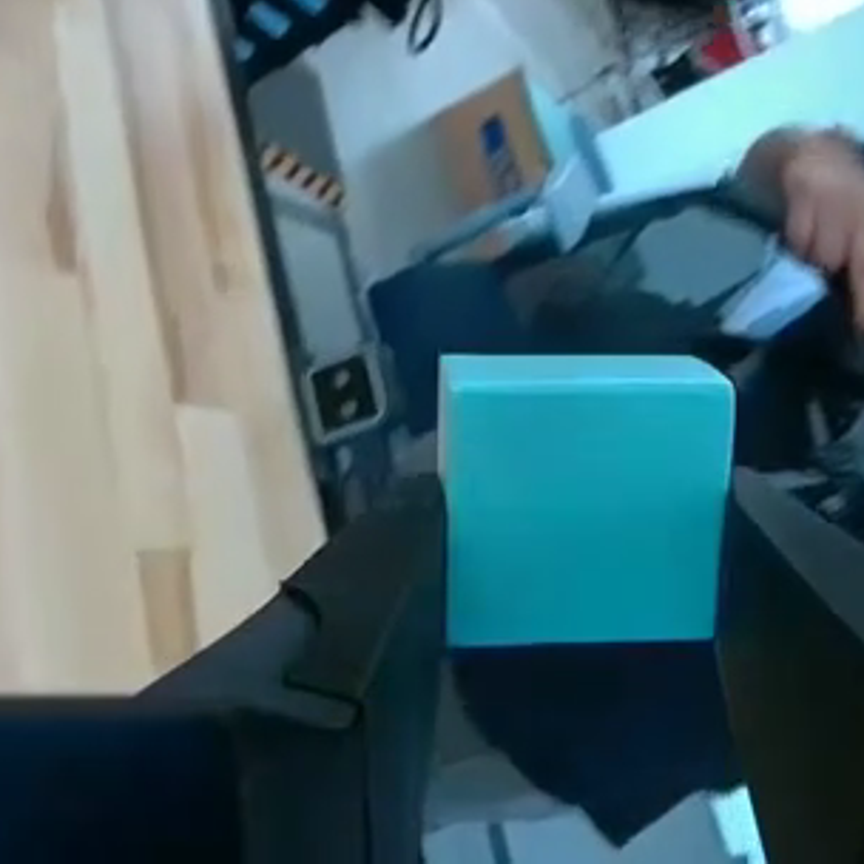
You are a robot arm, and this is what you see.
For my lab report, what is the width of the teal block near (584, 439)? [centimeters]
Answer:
Around 2.9 centimeters.
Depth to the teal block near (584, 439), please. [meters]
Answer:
Around 0.095 meters.
